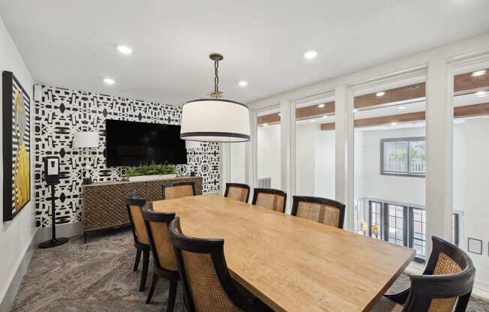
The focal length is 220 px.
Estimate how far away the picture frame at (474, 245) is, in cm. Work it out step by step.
Edges: (474, 238), (474, 253)
Real span: about 16.1 cm
Apparent span = 253 - 238 = 15 px
Depth = focal length * real span / apparent span = 220 * 16.1 / 15 = 236.1 cm
